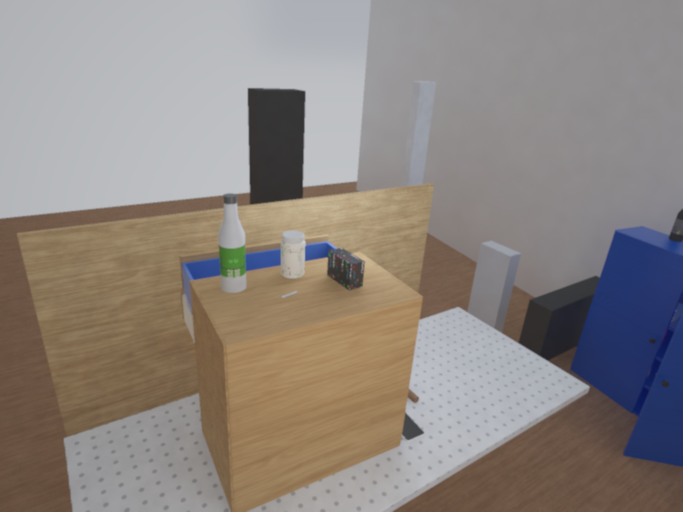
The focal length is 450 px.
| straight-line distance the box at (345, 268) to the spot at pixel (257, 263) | 38.2 cm. |
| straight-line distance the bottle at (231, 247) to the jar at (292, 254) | 16.0 cm. |
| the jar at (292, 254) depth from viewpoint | 111.3 cm. |
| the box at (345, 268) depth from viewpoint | 110.2 cm. |
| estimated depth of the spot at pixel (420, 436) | 132.3 cm. |
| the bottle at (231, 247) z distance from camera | 101.7 cm. |
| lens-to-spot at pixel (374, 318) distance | 104.3 cm. |
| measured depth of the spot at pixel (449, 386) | 155.0 cm. |
